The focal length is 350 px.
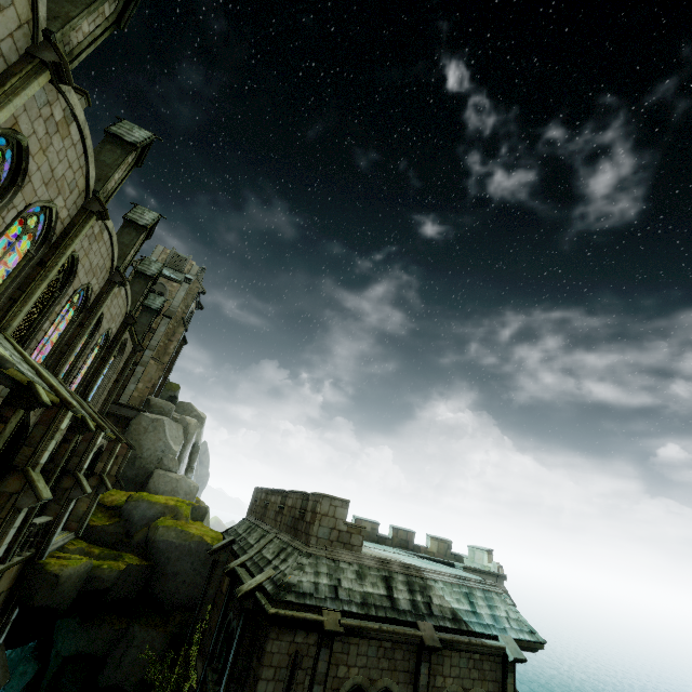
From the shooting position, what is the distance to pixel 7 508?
1032cm

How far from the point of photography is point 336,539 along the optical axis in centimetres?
1364

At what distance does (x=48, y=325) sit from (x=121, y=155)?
27.0 ft

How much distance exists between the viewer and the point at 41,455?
11.2 meters

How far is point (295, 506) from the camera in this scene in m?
16.2

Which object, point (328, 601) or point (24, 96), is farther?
point (328, 601)

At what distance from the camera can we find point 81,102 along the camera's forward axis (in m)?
15.8

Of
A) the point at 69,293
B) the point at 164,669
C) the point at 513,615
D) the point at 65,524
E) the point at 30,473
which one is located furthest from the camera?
the point at 65,524

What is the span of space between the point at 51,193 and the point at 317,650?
17.7 metres

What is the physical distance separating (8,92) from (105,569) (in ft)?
66.0

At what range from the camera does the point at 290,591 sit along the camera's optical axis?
11.3m

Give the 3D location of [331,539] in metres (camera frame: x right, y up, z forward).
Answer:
(-0.57, -7.56, 13.55)

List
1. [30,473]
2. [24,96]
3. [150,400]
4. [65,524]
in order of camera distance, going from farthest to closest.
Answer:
[150,400] > [65,524] > [30,473] > [24,96]

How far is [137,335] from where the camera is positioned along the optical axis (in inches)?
1171

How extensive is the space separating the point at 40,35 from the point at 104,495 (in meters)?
25.3

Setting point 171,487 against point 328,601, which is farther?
point 171,487

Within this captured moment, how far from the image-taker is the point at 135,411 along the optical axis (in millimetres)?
30406

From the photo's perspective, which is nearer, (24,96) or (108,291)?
(24,96)

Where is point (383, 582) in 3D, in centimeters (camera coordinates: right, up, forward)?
(142, -902, 1321)

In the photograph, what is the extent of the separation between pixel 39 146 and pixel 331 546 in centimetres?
1683

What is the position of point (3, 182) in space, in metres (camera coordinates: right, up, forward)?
(-10.13, 4.85, 10.24)

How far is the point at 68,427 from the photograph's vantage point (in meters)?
14.1

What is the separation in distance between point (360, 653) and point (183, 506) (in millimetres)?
17101
